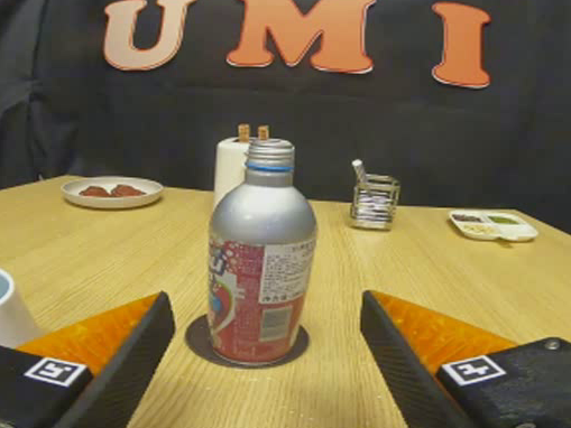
**In this picture, how far from the camera is the wooden table located at [227, 427] in mm?**
roughly 185 mm

**Which is at less depth: the spot at pixel [414, 196] or the spot at pixel [60, 316]?**
the spot at pixel [60, 316]

**What is the direct line distance between the dark round coaster located at [200, 342] and the silver metal bottle located at [261, 259] in mm?**
roughly 120 mm

**Give the depth of the dark round coaster located at [200, 342] relative to the camera. Measure in mm.**
roughly 281 mm

**Of the two, the spot at pixel [338, 63] and the silver metal bottle located at [261, 259], which is closest to the camera?**
the silver metal bottle located at [261, 259]

**Work out how far the spot at pixel [509, 318] is from the camera's viewpoint. Measure in mm.**
roughly 315 mm

**How far off is the spot at pixel [523, 48] from whoever took this picture in mm?**
roughly 712 mm

